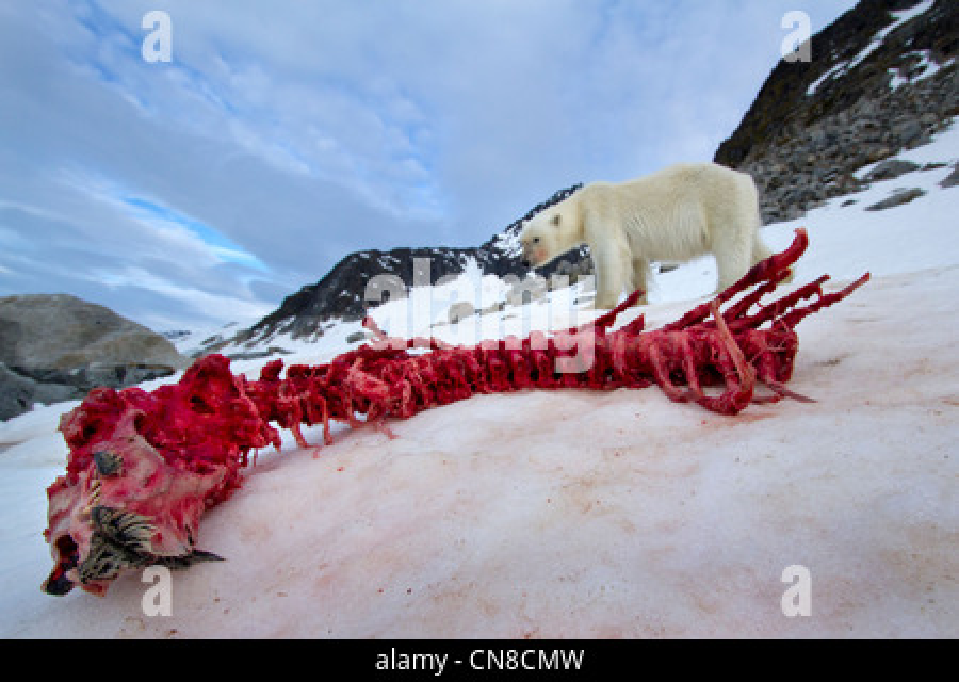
When you look at this photo, can you tell me which of the two, the surface at (486, 374) or the surface at (655, 201), is positioned farther away from the camera that took it?
Answer:
surface at (655, 201)
Compute the depth of the polar bear in camera coordinates. Give it in centimeters. Digits only.
Answer:
374
What depth would a depth sensor at the camera report for the surface at (795, 587)? Give it in centimeters. Digits only.
Answer:
100
